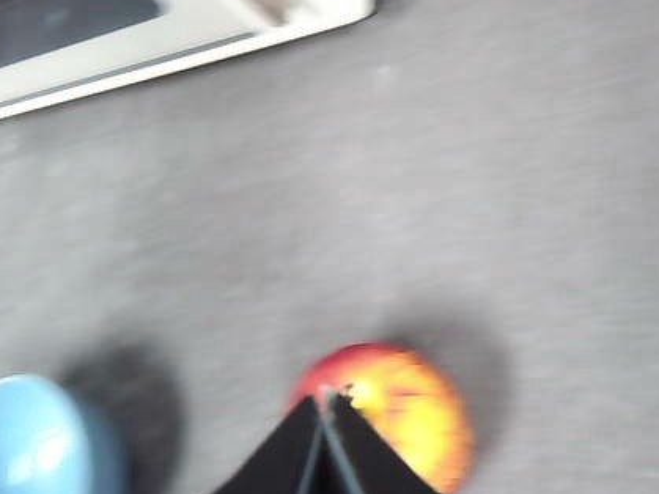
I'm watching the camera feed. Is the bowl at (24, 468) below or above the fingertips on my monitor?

below

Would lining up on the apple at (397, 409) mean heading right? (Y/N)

Y

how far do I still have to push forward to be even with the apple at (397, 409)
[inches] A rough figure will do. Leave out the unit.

5

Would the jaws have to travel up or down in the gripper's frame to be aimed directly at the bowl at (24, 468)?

down

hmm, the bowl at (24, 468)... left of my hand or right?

left

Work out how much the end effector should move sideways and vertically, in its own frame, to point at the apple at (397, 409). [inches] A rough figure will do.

right: 1 / down: 3

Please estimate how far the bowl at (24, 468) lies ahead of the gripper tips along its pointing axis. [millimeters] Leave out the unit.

246

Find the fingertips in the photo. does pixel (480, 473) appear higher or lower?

lower

